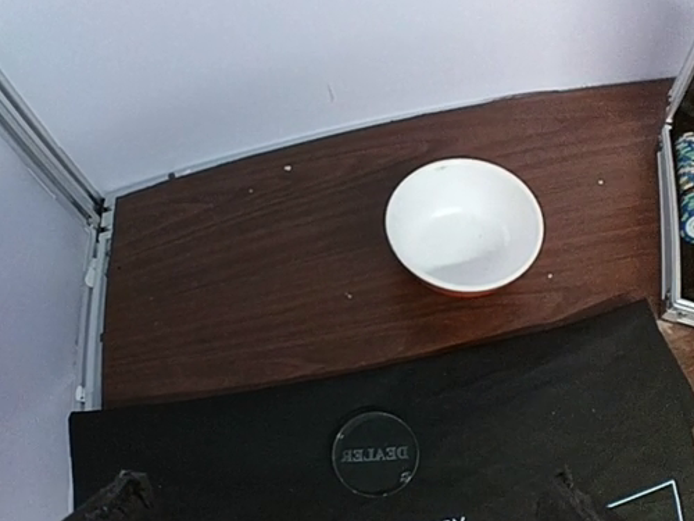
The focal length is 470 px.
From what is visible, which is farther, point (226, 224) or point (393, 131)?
point (393, 131)

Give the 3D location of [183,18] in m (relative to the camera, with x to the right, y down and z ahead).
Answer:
(-0.141, -0.211, 0.354)

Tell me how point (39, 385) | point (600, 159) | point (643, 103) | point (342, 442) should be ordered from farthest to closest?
point (643, 103) → point (600, 159) → point (39, 385) → point (342, 442)

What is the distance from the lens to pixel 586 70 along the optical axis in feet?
1.489

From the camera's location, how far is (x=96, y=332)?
0.405 m

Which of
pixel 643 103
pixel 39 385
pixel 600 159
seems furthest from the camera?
pixel 643 103

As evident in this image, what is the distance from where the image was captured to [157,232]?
17.52 inches

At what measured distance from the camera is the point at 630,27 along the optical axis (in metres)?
0.408

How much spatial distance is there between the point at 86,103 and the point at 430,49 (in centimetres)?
34.7

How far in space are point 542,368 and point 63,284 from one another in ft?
1.509

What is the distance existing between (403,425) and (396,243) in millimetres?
129

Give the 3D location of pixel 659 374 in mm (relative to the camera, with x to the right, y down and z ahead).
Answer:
(232, 83, 286)

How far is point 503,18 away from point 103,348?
493 millimetres

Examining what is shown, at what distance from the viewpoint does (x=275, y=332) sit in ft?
1.217

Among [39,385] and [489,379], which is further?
[39,385]

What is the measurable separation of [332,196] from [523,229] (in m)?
0.180

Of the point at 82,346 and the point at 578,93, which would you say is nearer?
the point at 82,346

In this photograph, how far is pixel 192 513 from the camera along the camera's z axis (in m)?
0.297

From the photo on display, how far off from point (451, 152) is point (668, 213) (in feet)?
0.708

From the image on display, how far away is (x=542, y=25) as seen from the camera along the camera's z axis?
408mm

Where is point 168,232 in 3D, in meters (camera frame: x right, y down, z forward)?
(-0.178, -0.028, 0.443)

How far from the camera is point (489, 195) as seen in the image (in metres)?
0.362

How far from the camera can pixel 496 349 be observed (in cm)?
32.7
